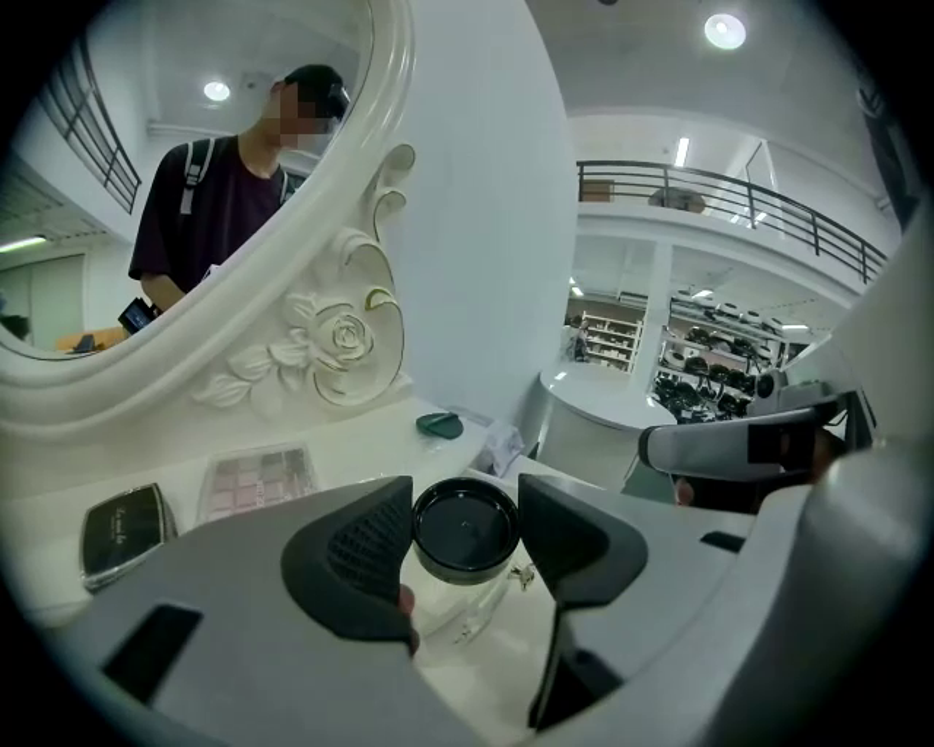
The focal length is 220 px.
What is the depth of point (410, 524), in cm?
8.4
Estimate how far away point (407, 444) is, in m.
0.214
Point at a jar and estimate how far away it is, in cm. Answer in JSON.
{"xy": [464, 527], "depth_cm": 8.6}
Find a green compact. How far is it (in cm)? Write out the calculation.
Pixel: (440, 425)
Opposite edges: (416, 426), (463, 426)
Size in the image = 463 - 416 = 47 px
Actual size: about 5.5 cm
Distance = focal length * actual size / size in the image = 220 * 5.5 / 47 = 25.7 cm
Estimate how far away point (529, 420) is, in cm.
112.8
